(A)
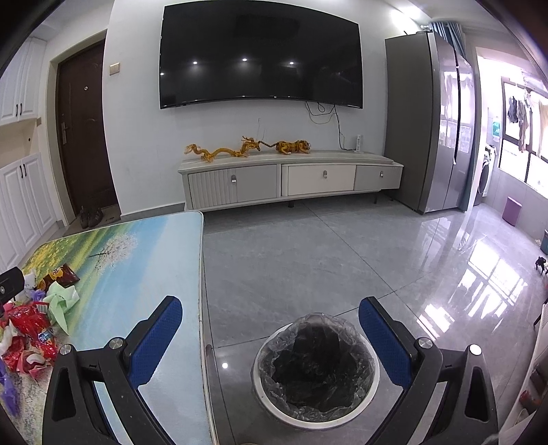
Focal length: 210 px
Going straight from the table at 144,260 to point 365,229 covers 1.32 metres.
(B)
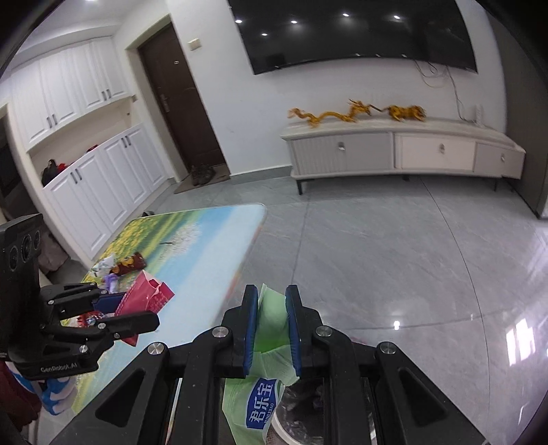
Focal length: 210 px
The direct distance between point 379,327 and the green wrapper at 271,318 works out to 0.67 metres.
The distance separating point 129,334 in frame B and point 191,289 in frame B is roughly 0.21 metres.
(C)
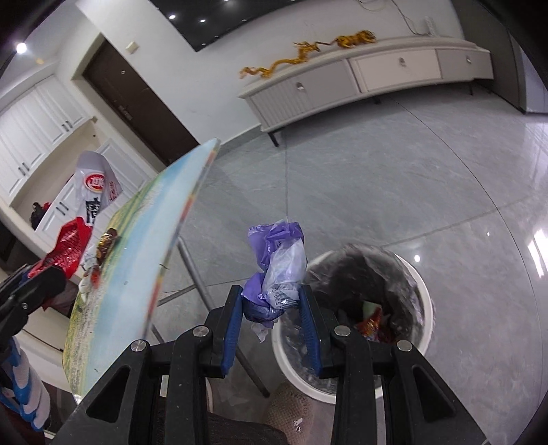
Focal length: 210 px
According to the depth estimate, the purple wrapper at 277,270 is 0.12 metres from the camera.
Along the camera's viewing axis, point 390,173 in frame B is 1.07 metres out.
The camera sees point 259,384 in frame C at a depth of 0.46 metres.
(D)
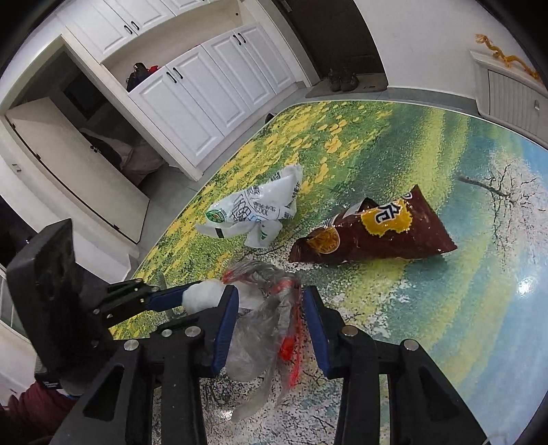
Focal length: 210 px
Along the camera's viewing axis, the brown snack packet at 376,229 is 0.11 metres out.
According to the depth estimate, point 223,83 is 1.39 metres from the camera.
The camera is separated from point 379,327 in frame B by 0.60 metres.
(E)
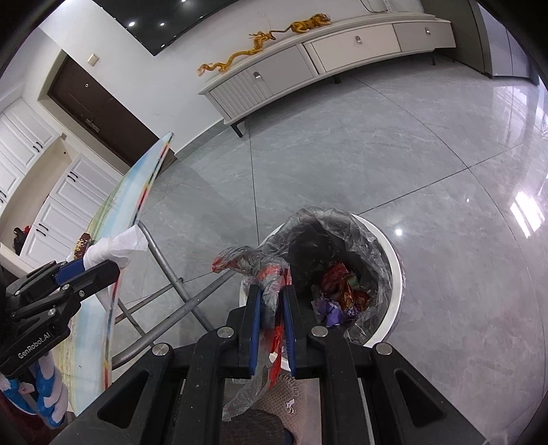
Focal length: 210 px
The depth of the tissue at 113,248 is 0.12 metres.
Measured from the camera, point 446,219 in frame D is 0.11 metres away.
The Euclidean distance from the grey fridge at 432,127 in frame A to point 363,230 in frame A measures 1.11 metres.
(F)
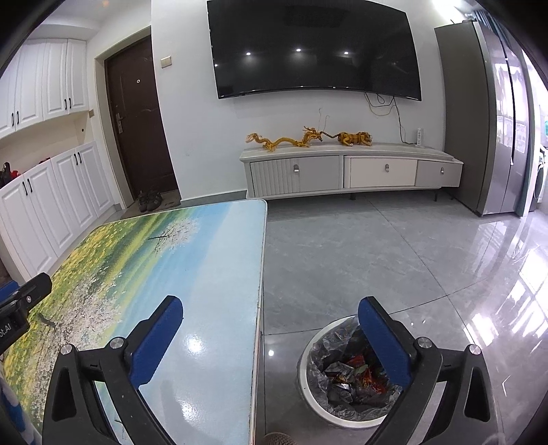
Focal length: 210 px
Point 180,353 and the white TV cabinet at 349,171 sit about 1.35 metres from each other.
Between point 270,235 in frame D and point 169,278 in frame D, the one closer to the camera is point 270,235 in frame D.
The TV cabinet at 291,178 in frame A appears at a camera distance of 1.37 metres.
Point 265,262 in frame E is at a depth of 0.13 metres.
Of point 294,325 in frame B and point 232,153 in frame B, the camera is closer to point 294,325 in frame B.
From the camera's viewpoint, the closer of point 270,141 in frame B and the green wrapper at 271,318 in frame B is the green wrapper at 271,318 in frame B.
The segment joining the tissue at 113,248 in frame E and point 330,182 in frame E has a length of 0.70 metres.
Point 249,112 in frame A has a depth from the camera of 1.31 metres.
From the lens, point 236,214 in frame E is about 0.88 metres away.
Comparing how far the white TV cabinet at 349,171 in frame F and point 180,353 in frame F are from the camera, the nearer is point 180,353 in frame F.
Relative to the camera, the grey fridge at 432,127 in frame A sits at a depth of 1.15 metres.
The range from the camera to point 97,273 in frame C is 0.36 metres.
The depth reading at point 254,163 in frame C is 1.26 metres.
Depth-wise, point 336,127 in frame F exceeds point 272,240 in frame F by 0.18 metres.
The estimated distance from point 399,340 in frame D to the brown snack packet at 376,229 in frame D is 0.07 metres.
